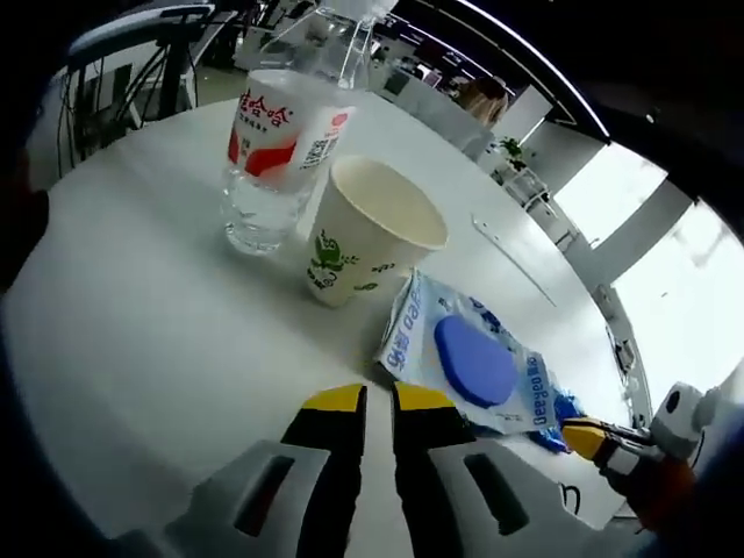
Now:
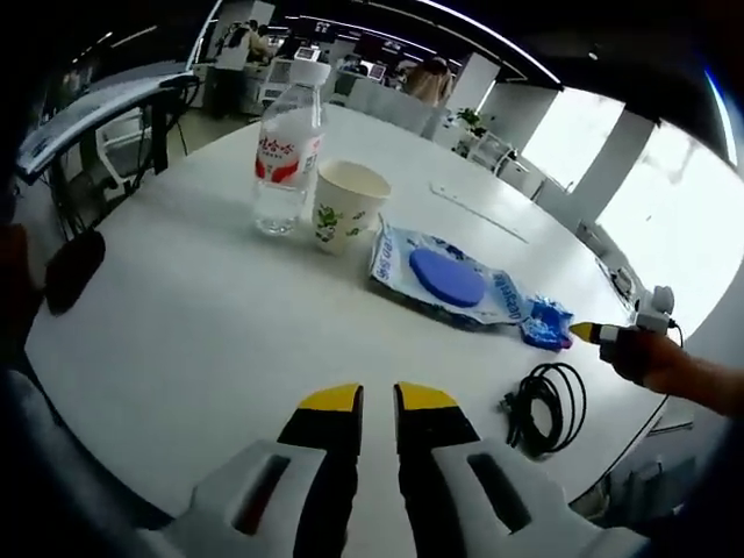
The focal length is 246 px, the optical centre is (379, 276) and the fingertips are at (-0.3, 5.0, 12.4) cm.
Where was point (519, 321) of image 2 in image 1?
[543, 427]
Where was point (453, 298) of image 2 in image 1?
[478, 396]
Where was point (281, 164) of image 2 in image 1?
[266, 144]
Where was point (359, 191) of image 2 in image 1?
[398, 232]
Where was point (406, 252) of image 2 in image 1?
[433, 318]
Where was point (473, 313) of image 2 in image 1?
[496, 418]
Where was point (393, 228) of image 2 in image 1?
[425, 278]
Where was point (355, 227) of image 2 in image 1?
[371, 281]
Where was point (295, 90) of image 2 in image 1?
[326, 22]
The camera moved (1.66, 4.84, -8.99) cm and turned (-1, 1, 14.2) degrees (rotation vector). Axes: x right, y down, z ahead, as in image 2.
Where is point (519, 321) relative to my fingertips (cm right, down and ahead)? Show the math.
Same point in image 1: (543, 427)
Lens distortion: too large to triangulate
Estimated depth: about 26.5 cm
Right of the camera: about 17.2 cm
Down from the camera: about 5.5 cm
Offset = (right, down, depth) - fingertips = (17.2, 5.5, 26.5) - (-0.3, 5.0, 12.4) = (17.5, 0.5, 14.1) cm
Between the fingers? no
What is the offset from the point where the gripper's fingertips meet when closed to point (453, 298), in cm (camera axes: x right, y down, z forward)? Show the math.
Same point in image 1: (478, 396)
Lens distortion: too large to triangulate
Estimated depth: about 26.4 cm
Right of the camera: about 8.3 cm
Down from the camera: about 2.4 cm
Offset = (right, down, depth) - fingertips = (8.3, 2.4, 26.4) - (-0.3, 5.0, 12.4) = (8.6, -2.6, 14.0) cm
Between the fingers? no
